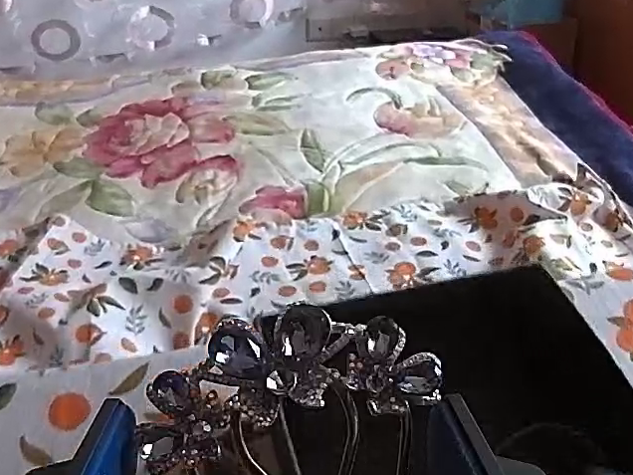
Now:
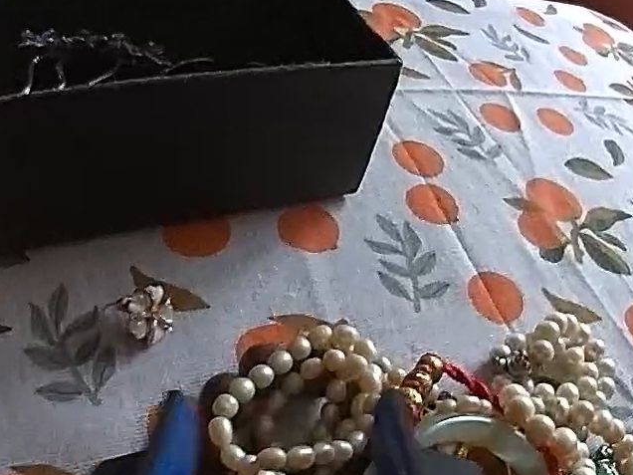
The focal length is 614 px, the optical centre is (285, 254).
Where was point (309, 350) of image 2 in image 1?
out of view
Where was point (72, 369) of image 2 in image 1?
out of view
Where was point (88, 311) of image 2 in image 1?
out of view
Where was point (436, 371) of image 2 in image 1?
out of view
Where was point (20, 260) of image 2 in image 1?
out of view
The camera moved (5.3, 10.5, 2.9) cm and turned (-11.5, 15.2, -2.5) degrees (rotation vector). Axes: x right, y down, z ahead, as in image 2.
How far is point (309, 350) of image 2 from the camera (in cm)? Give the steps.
Match in image 1: out of view, so can't triangulate
Estimated depth: about 15.1 cm
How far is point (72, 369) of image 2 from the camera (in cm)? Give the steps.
Match in image 1: out of view, so can't triangulate
Estimated depth: about 15.3 cm
